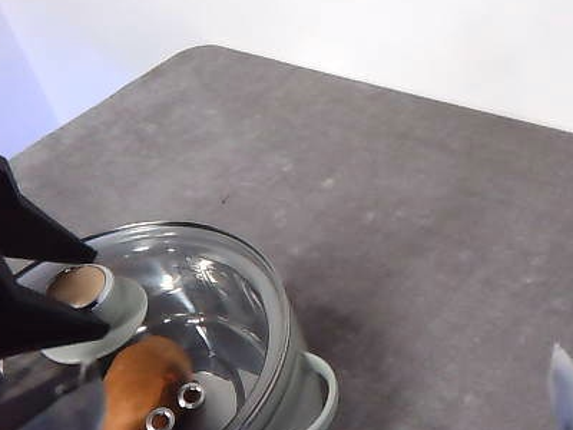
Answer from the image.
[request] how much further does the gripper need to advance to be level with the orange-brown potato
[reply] 27.5 centimeters
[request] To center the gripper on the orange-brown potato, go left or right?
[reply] left
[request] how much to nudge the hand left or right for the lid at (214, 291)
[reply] left by 9.1 centimeters
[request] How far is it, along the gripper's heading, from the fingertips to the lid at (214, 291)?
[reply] 34.4 centimeters
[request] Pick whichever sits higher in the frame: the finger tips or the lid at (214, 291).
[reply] the lid at (214, 291)
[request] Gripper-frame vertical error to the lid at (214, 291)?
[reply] down by 13.8 centimeters
